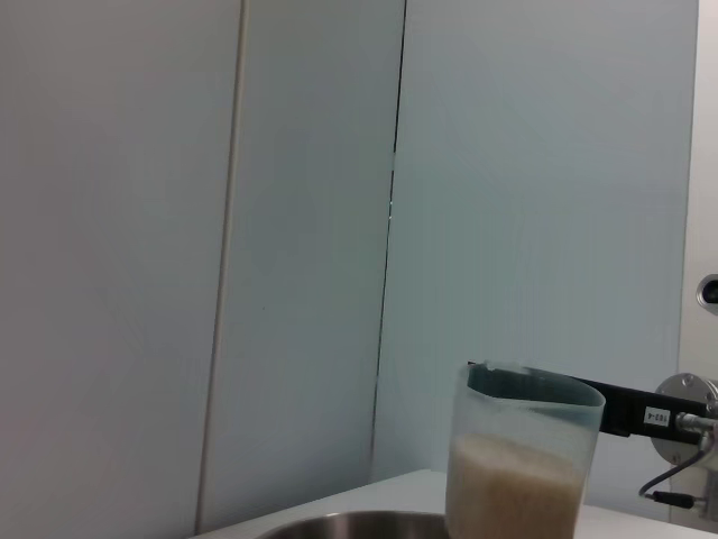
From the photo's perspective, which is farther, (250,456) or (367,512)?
(250,456)

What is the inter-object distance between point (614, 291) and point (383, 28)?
46.5 cm

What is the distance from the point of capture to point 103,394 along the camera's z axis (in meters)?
0.54

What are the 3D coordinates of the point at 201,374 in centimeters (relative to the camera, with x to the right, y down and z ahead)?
(-14.0, 9.6, 64.1)

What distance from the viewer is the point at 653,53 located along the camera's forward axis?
0.83m

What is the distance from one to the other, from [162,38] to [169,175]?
11.3cm

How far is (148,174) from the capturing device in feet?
1.87

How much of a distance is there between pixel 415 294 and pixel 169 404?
453mm

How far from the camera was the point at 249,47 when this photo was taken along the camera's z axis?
2.227 ft

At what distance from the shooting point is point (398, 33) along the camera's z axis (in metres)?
0.99

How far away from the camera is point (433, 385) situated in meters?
0.95

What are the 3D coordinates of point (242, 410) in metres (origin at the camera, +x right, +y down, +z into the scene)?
(-0.111, 0.141, 0.701)

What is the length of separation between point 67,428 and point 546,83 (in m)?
0.70

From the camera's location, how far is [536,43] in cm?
90.8

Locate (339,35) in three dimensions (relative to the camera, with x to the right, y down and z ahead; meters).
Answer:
(-0.015, -0.289, 0.838)

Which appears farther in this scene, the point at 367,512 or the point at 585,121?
the point at 585,121

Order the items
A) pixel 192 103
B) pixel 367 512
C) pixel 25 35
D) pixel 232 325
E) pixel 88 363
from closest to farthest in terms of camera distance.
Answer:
1. pixel 367 512
2. pixel 25 35
3. pixel 88 363
4. pixel 192 103
5. pixel 232 325

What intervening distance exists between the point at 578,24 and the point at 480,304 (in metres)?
0.38

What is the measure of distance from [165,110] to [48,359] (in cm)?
22.6

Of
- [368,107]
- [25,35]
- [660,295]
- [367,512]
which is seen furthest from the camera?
[368,107]

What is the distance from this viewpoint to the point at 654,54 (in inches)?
32.85

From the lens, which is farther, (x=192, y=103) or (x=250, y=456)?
(x=250, y=456)

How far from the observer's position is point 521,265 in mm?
897
